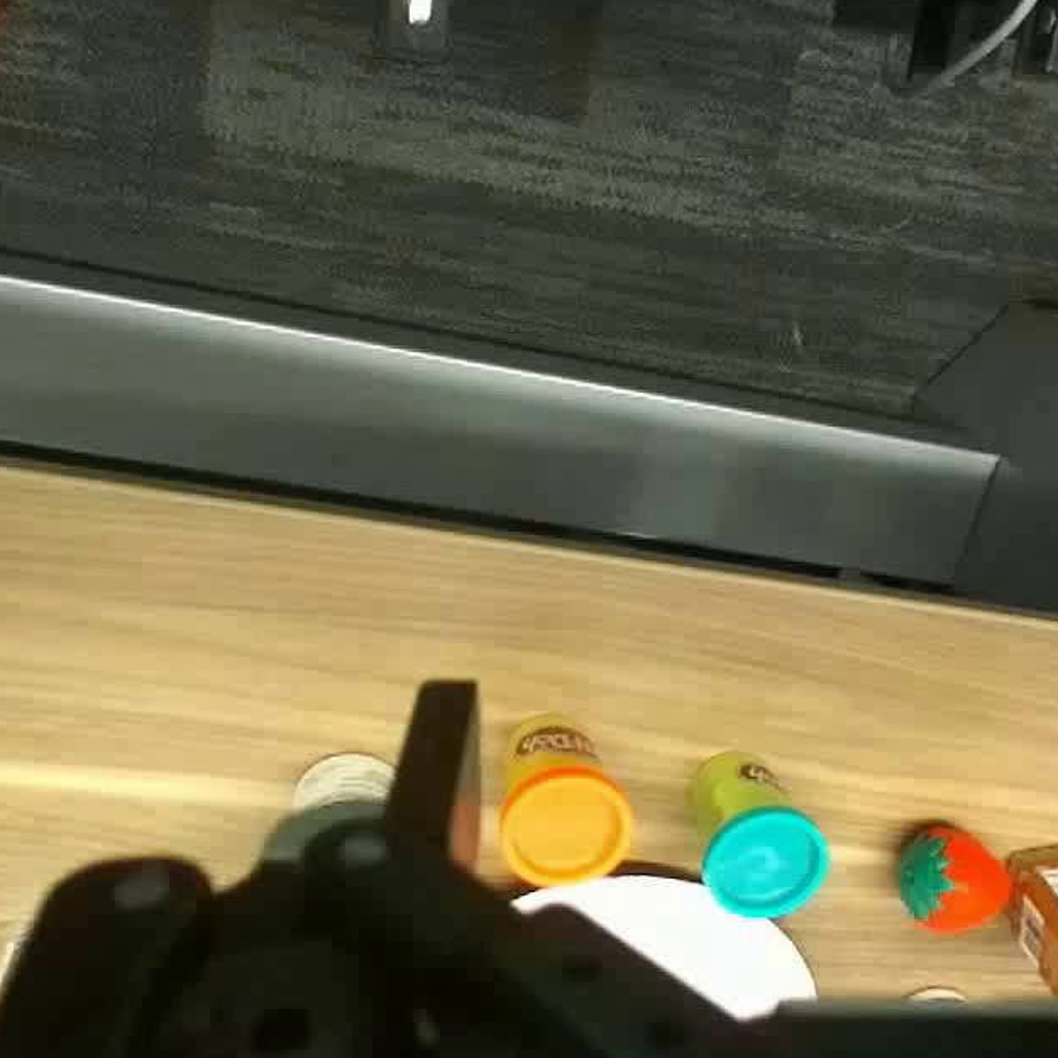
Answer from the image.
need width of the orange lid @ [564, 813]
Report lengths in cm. 5.0
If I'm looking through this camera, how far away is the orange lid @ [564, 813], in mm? 459
